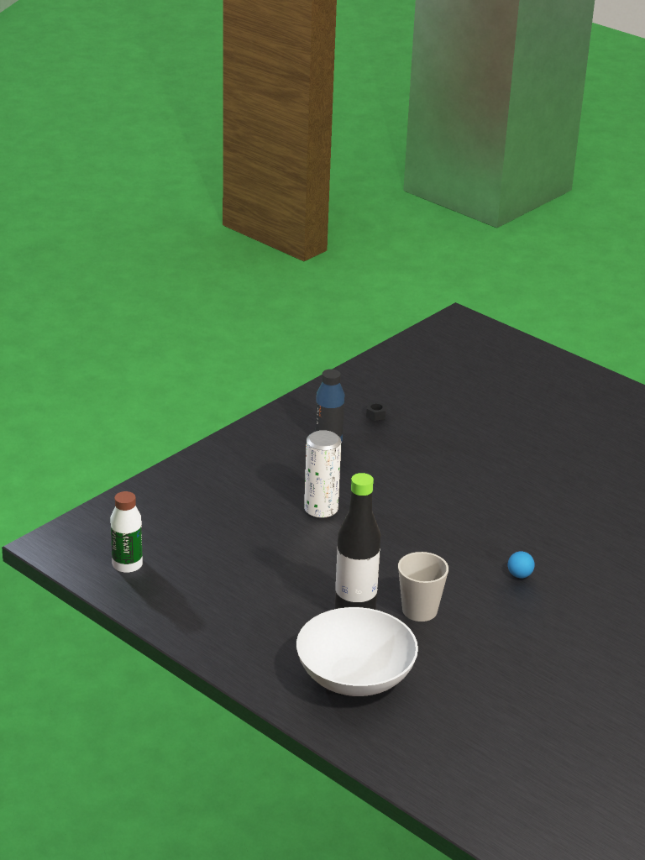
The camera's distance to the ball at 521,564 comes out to 2.54 meters.
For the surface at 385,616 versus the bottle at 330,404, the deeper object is the bottle at 330,404.
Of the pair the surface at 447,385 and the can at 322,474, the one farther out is the surface at 447,385.
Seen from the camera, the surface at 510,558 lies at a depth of 2.55 meters.
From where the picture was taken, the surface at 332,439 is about 2.62 meters away.
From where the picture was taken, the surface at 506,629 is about 2.46 meters away.
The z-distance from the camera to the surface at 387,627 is 2.40 meters.
